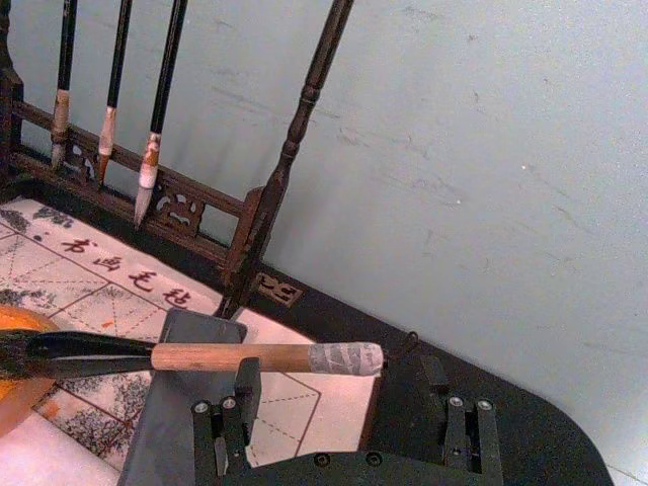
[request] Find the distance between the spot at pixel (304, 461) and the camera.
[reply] Around 10.1 cm.
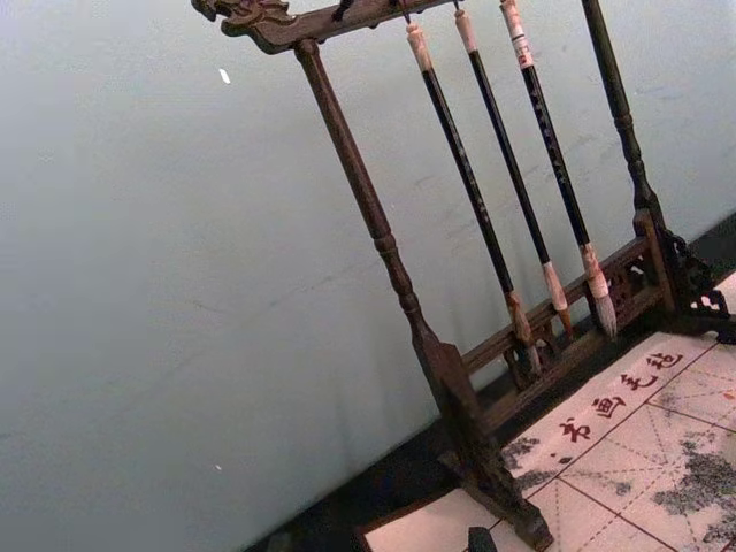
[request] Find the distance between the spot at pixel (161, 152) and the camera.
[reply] Around 31.7 cm.
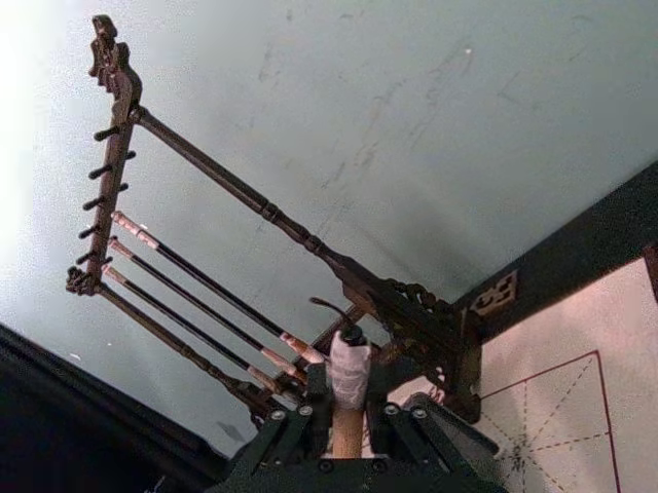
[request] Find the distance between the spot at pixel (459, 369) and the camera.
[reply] Around 29.9 cm.
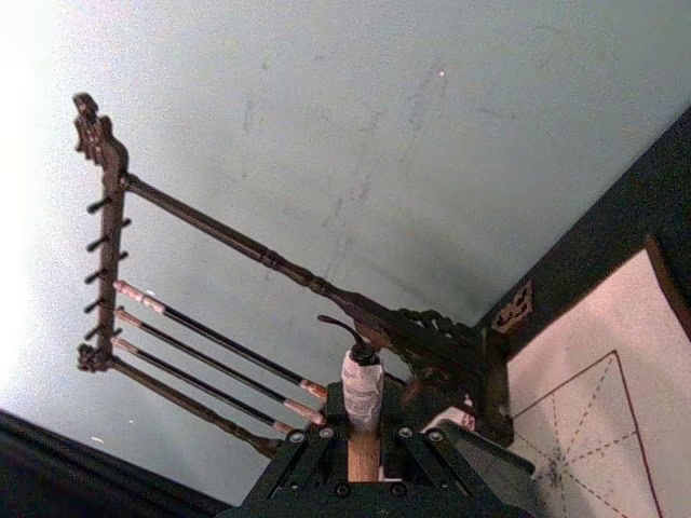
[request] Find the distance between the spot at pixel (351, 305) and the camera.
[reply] Around 31.4 cm.
